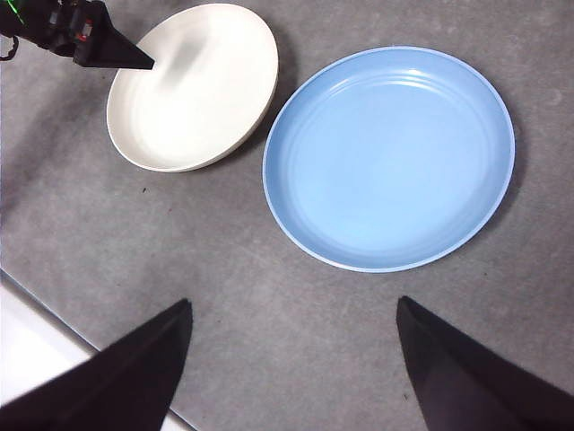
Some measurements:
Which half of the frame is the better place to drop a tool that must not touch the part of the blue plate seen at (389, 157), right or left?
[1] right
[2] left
[2] left
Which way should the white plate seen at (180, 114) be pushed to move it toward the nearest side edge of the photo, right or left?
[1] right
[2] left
[2] left
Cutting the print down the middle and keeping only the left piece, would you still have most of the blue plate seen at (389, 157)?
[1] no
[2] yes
[1] no
